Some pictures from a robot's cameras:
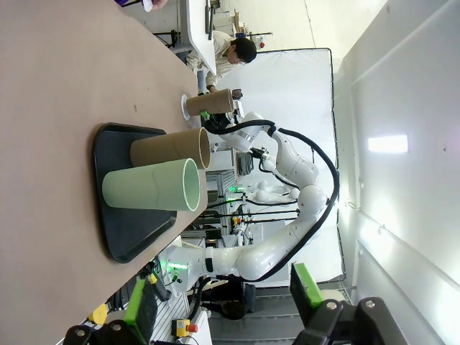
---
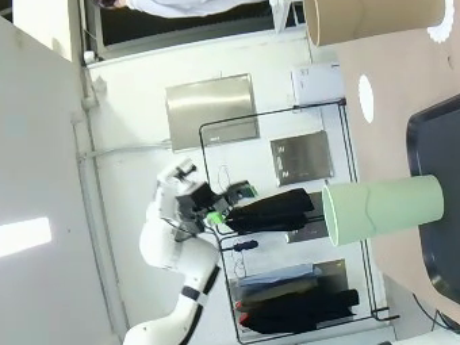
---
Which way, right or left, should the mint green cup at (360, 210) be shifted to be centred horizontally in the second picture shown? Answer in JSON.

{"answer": "left"}

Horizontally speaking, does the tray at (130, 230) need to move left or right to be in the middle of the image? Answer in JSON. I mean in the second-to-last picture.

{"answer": "right"}

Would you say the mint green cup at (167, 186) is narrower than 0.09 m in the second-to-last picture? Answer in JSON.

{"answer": true}

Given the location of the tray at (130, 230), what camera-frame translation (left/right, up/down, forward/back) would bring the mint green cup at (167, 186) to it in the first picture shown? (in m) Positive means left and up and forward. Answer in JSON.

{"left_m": 0.109, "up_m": -0.096, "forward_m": 0.124}

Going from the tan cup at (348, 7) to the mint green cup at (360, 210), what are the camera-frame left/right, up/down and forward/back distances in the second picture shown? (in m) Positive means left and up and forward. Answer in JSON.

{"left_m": -0.028, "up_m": -0.214, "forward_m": 0.143}

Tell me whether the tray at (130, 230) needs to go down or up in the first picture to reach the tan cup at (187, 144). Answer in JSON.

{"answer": "up"}

